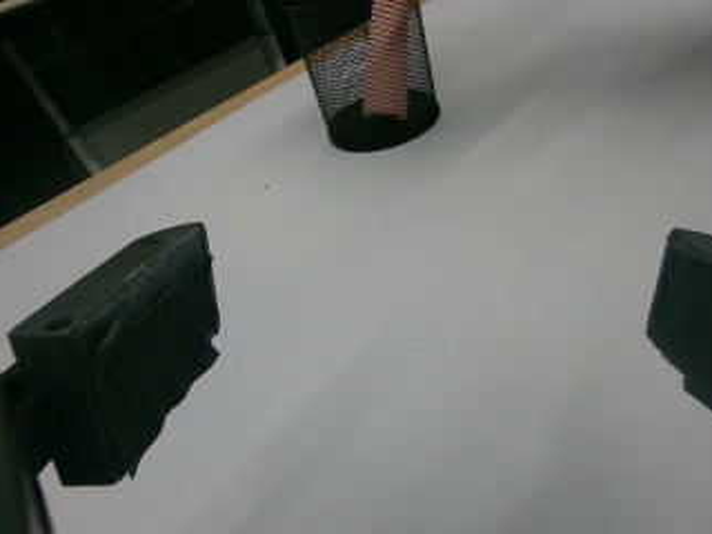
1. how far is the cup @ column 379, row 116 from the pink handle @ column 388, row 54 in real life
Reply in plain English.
Just about 0.041m.
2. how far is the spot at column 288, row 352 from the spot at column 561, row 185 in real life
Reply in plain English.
Just about 0.162m.
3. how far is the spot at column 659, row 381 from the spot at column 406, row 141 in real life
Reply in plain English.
Just about 0.220m.
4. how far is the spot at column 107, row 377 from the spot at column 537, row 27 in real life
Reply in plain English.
Just about 0.458m.
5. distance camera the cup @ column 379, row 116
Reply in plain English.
Estimated at 0.319m.
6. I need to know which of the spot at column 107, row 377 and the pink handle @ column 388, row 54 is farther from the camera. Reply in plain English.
The pink handle @ column 388, row 54 lies farther out.
